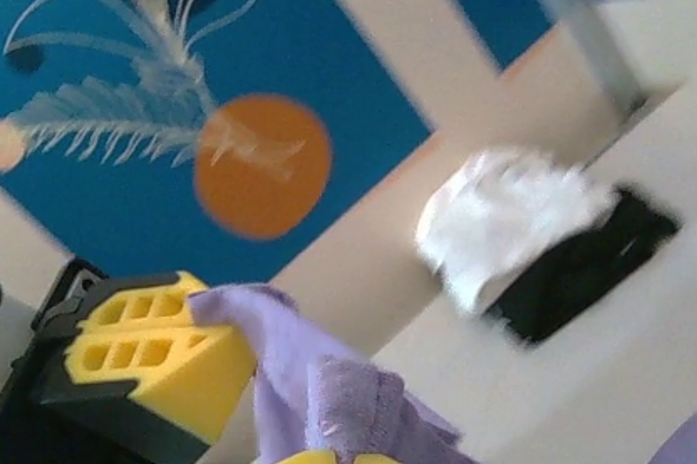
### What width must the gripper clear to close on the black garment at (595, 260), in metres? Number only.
0.061

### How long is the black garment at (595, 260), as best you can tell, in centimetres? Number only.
17.5

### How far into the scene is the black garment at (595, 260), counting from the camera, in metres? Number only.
0.598

